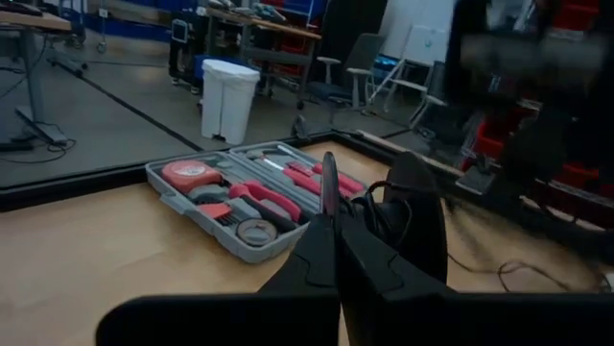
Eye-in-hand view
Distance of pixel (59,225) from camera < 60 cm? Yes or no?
Yes
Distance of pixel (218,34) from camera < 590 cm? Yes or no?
Yes
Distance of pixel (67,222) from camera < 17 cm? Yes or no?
No
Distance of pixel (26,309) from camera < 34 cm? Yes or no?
Yes
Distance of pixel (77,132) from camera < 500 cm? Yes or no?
Yes
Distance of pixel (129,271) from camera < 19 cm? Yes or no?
No
